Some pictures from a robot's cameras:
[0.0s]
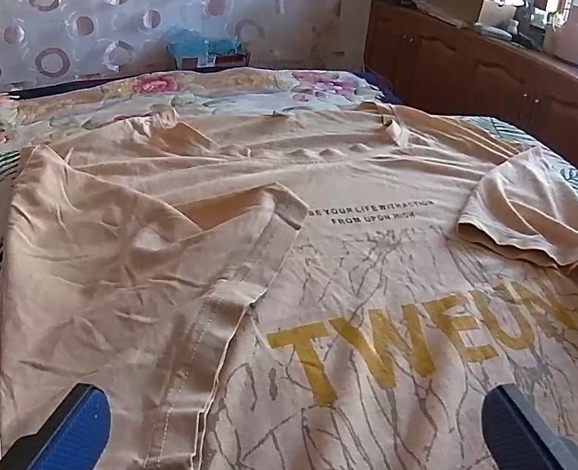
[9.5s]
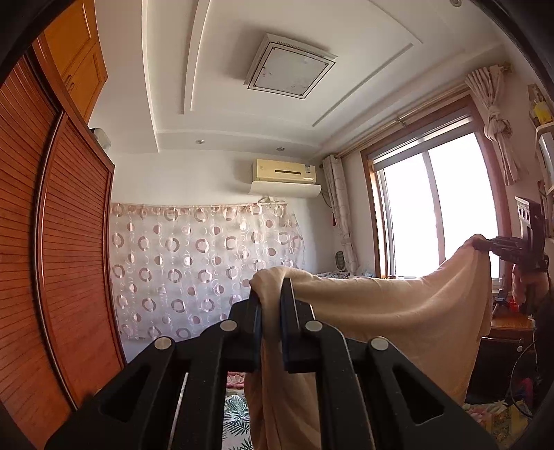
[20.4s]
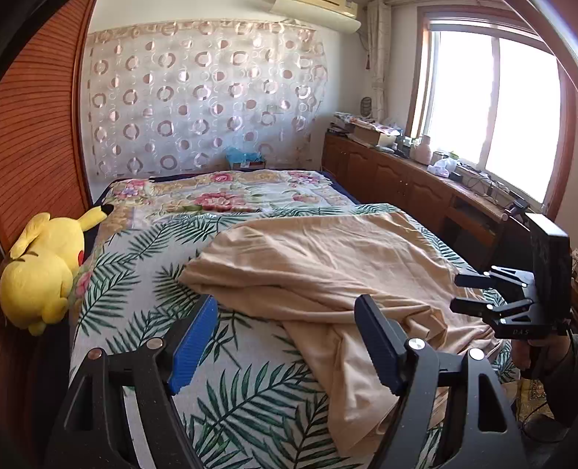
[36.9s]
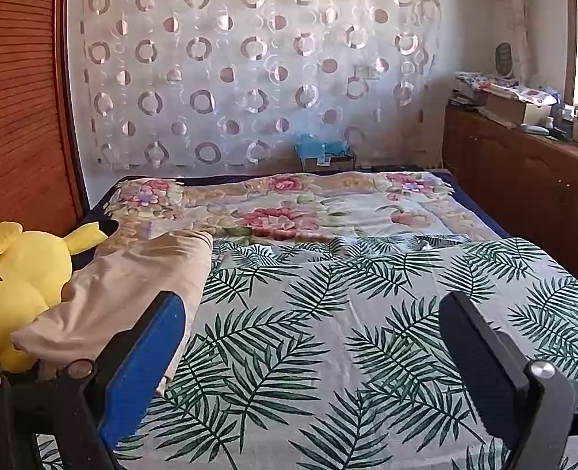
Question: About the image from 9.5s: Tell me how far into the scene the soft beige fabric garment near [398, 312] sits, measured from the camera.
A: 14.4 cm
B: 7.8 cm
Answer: A

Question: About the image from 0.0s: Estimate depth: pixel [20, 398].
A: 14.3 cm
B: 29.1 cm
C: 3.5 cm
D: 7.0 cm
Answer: A

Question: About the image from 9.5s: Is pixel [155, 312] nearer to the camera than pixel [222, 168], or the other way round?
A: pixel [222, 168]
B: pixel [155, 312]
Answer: B

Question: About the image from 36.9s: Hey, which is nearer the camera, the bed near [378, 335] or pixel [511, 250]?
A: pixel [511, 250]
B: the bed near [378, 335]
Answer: B

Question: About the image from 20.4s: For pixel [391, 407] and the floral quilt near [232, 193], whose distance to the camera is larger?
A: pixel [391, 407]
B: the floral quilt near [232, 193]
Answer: B

